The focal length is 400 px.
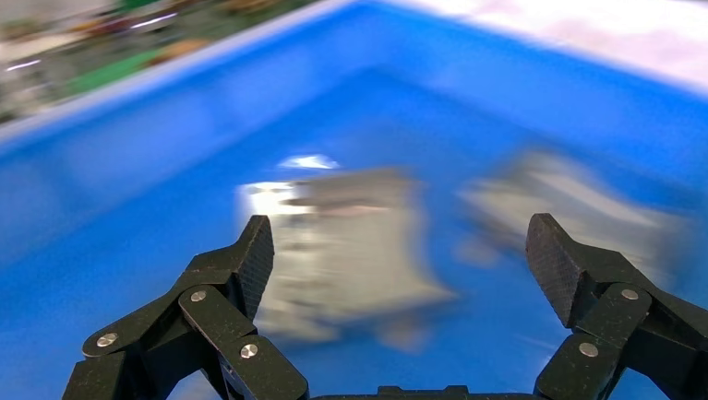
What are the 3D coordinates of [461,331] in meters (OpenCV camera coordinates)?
(0.063, 0.077, 0.232)

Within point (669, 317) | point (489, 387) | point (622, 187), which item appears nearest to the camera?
point (669, 317)

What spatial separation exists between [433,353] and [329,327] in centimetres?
6.4

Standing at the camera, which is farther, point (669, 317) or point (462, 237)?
point (462, 237)

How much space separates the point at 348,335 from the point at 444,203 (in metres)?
0.128

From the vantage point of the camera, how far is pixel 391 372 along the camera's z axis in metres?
0.221

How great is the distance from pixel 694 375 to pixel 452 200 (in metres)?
0.221

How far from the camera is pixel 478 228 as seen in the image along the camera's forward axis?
287mm

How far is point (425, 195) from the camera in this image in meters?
0.317

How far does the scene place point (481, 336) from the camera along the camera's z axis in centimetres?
22.8

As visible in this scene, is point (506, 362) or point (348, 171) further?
point (348, 171)

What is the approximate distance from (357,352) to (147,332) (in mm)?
153

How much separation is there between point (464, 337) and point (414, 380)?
1.51 inches

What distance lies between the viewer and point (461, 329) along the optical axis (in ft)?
0.766

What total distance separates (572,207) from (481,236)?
0.243 feet

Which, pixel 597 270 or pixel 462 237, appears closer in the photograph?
pixel 597 270

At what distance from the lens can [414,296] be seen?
25.3 centimetres

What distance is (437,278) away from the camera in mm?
260

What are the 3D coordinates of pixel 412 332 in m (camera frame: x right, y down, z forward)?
(0.035, 0.078, 0.236)

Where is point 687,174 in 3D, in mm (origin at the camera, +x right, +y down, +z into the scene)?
(250, -19, 288)

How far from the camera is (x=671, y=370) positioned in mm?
95

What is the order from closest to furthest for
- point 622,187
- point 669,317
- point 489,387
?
point 669,317 → point 489,387 → point 622,187

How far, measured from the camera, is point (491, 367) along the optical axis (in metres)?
0.215
